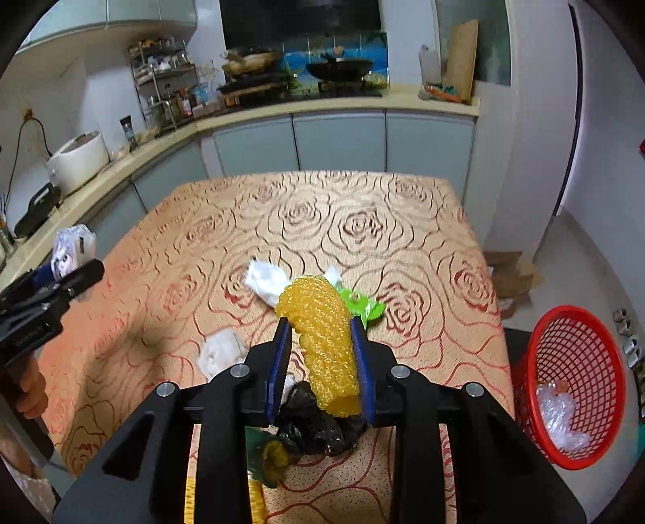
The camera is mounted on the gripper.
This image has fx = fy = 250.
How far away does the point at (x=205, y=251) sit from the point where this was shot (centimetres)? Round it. 33 centimetres.
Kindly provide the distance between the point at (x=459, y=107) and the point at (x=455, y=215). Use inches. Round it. 29 inches.
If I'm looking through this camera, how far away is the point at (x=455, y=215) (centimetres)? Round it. 33 centimetres.
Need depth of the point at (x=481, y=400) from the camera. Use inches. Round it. 2 inches.
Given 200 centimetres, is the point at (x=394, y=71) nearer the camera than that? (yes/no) Yes.
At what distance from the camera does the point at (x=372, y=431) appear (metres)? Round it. 0.15 metres.
